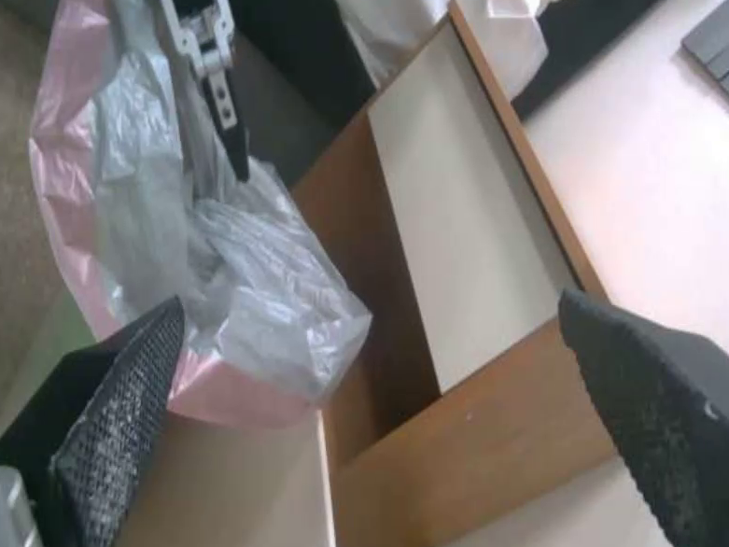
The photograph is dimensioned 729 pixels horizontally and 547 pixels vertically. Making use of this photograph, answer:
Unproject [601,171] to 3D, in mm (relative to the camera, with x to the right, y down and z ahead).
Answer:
(397, -129, 792)

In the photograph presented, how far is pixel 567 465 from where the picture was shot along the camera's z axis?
64.1cm

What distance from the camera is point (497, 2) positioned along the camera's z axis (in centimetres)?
72.3

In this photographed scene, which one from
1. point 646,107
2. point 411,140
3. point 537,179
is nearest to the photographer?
point 537,179

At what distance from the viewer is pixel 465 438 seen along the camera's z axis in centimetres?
52.3

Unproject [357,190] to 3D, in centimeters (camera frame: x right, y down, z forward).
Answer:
(-1.5, -10.4, 76.9)

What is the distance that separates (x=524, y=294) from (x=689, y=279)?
14.71 inches

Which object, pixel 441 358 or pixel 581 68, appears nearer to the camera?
pixel 441 358

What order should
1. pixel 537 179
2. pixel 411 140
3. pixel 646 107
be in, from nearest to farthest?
pixel 537 179
pixel 411 140
pixel 646 107

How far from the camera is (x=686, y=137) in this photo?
71.9cm

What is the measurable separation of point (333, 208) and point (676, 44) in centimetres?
58.6

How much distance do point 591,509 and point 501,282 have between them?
0.368 m

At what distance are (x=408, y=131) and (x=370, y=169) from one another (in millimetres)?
141

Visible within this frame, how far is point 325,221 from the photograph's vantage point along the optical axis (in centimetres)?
80.3

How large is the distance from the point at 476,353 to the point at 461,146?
0.201 m

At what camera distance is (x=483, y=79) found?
1.810ft

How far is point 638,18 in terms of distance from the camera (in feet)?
2.686

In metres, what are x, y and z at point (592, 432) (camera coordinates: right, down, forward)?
(0.287, 0.152, 0.586)

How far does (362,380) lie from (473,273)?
348mm

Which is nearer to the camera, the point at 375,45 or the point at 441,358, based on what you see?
the point at 441,358

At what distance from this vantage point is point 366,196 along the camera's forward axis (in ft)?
2.547

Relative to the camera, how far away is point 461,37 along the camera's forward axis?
59.8 centimetres

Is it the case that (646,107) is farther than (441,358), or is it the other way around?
(646,107)
